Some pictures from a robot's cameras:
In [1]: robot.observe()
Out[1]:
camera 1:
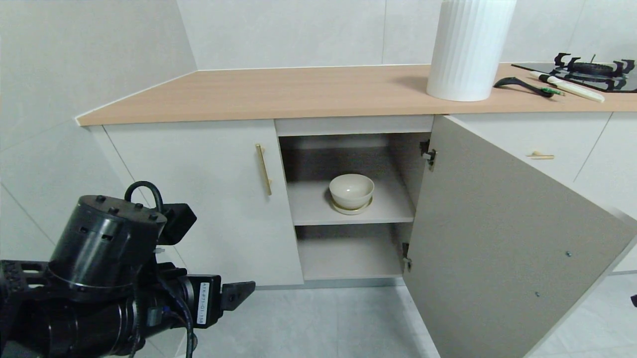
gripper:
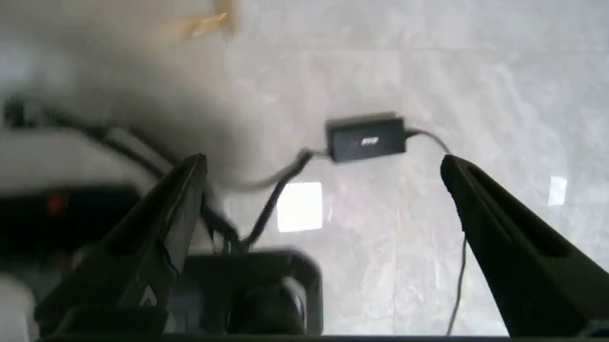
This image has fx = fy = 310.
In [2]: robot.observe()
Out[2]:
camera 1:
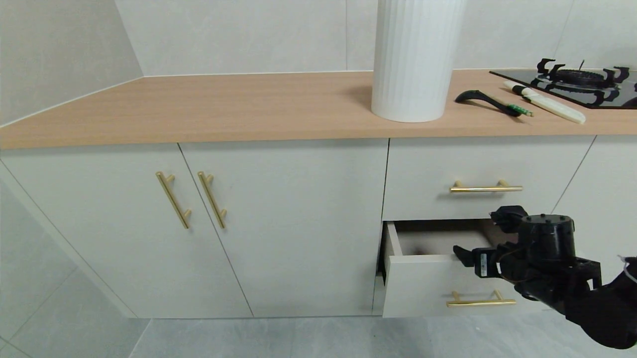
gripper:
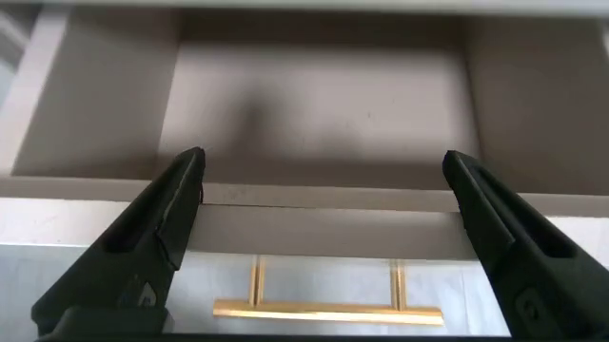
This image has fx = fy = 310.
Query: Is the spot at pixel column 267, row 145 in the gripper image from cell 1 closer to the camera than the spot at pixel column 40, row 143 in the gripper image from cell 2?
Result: no
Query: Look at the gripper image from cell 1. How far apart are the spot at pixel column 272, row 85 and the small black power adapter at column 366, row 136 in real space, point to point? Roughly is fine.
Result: 270 millimetres
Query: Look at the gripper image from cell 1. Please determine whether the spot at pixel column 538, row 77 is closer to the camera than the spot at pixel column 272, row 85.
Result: no
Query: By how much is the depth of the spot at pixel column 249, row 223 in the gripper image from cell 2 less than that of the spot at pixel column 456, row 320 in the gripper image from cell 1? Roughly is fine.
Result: 888 millimetres
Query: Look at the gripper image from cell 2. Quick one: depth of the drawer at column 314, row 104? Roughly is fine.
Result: 321 millimetres
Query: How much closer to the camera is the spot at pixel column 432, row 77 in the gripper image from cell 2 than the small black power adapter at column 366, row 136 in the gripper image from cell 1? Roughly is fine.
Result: 463 millimetres
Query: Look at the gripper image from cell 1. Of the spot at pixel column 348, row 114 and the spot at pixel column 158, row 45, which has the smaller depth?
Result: the spot at pixel column 158, row 45
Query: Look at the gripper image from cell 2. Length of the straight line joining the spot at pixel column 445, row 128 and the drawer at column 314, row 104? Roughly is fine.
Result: 134 millimetres
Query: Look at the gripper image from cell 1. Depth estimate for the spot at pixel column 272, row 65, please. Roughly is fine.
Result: 764 millimetres
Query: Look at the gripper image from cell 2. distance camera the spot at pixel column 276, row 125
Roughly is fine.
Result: 316 millimetres
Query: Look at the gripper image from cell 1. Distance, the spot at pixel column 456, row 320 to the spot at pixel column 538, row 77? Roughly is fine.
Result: 806 millimetres
